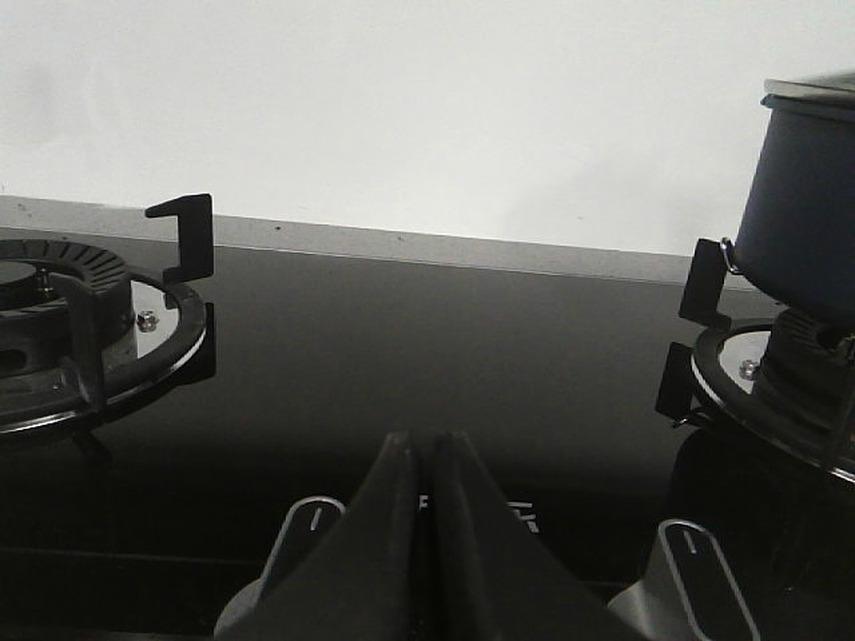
Operator: What's the remaining forward stroke to the pot at pixel (802, 200) in cm? Answer in a sentence.
Robot: Measured along the approach axis, the fingertips are short of the pot at pixel (802, 200) by 17.5 centimetres.
Operator: Figure out if the end effector must move up or down in its own image frame to point at the pot at pixel (802, 200). Answer in a sentence.
Robot: To aim directly at the pot at pixel (802, 200), the end effector must shift, in its own camera frame, up.
Operator: how much do we shift the wrist sideways to center the fingers on the pot at pixel (802, 200)
In cm, please. Answer in a sentence.
Robot: The left-right offset of the pot at pixel (802, 200) with respect to the end effector is 16.0 centimetres to the right.
